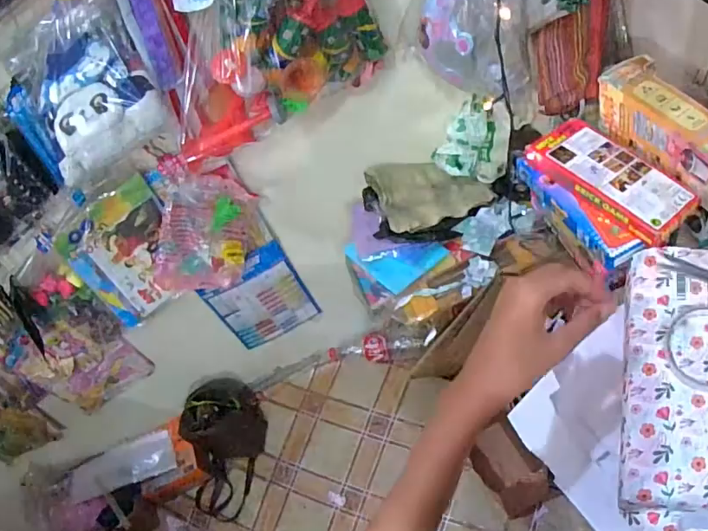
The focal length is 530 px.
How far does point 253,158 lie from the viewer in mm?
1226

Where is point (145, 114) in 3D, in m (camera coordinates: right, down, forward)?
(-0.367, -0.248, 0.823)

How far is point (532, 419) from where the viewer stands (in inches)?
21.60

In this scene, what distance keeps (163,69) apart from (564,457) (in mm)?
850

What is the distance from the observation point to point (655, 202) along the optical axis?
18.99 inches

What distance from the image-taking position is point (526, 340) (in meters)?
0.352

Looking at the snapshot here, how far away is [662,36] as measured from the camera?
54.4 cm

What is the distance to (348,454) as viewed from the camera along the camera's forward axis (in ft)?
5.267

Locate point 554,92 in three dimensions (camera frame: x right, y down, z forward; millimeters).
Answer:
(261, -246, 674)

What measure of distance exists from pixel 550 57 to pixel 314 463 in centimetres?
136.7

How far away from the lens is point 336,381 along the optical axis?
1744 mm

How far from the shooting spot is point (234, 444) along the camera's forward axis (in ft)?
5.553

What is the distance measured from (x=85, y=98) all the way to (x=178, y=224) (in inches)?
16.14

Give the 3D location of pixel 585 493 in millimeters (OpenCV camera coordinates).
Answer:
(230, 240, 478)

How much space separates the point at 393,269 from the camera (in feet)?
3.790

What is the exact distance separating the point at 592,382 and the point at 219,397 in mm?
1407
